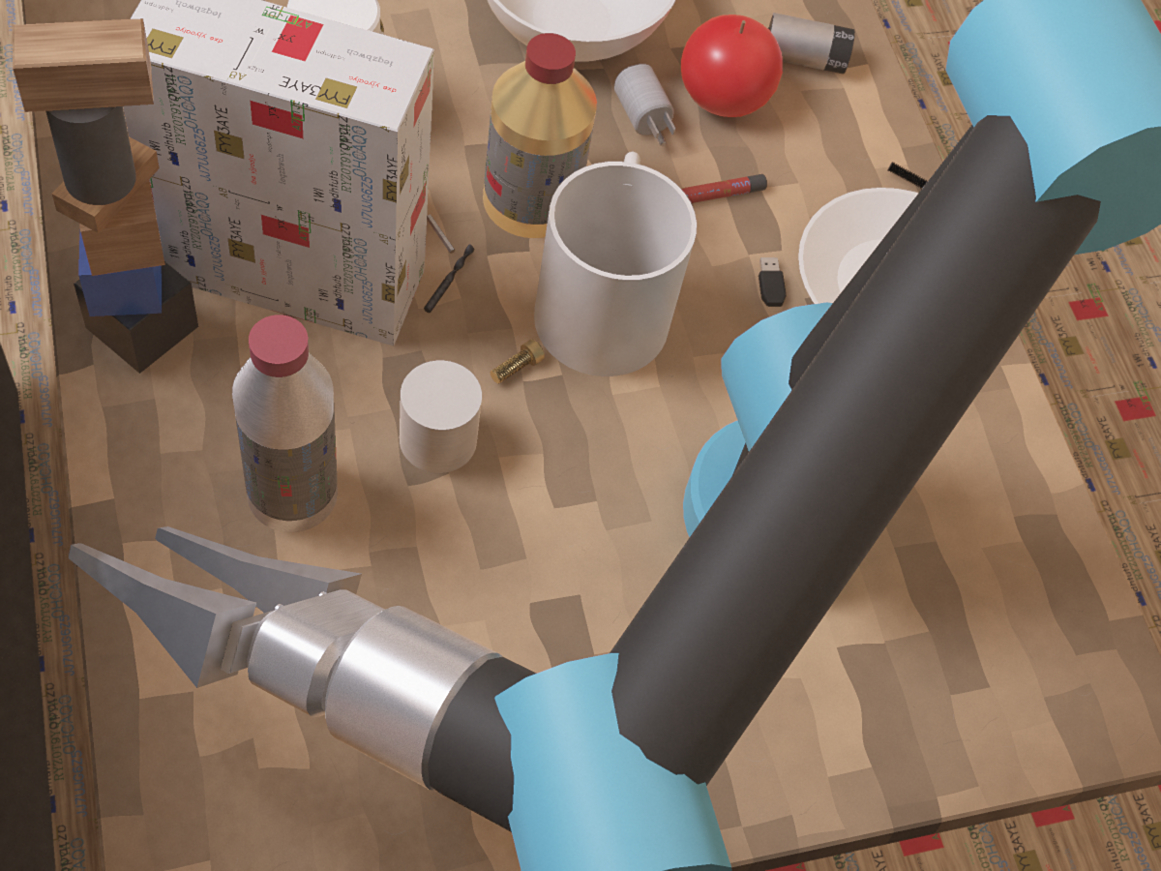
Estimate the camera's range to the cylinder near (94, 153).
[A] 3453 mm
[B] 1695 mm
[C] 408 mm
[D] 832 mm
Answer:
D
nearer the camera? the bottle near (285, 428) or the point at (1027, 842)
[A] the point at (1027, 842)
[B] the bottle near (285, 428)
Answer:
B
Given 2700 mm, is the USB stick near (771, 283) nearer the camera than that?
[A] No
[B] Yes
Answer:
B
I'd like to know the distance between the bottle near (285, 428) and the point at (924, 453).
[A] 504 mm
[B] 241 mm
[C] 729 mm
[D] 348 mm
Answer:
D
What distance separates the point at (589, 215) from the camera?
[A] 2024 mm
[B] 1014 mm
[C] 508 mm
Answer:
B
Of the point at (924, 453) and the point at (139, 517), which lies nearer to the camera?
[A] the point at (139, 517)
[B] the point at (924, 453)
Answer:
B
